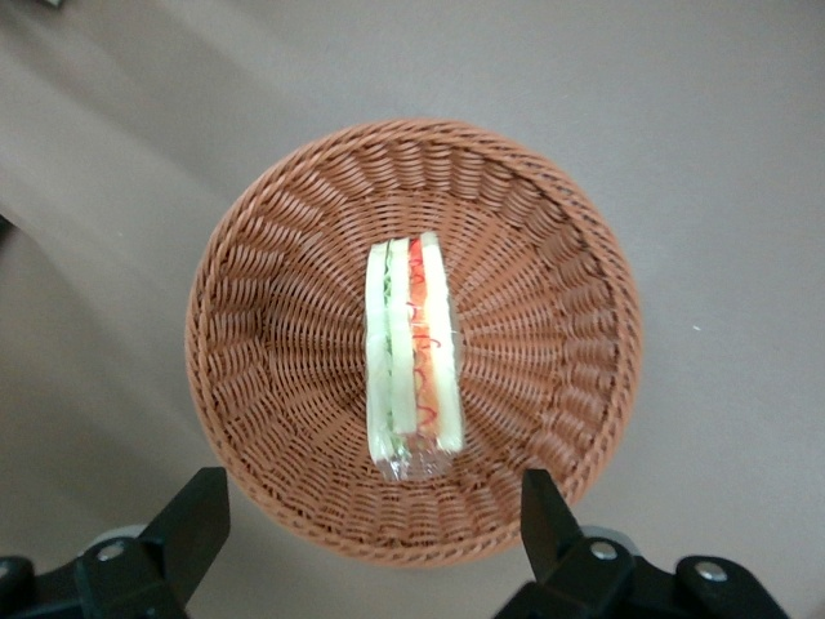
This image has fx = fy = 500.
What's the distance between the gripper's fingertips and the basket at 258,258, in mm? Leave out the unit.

218

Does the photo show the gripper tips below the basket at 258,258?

yes

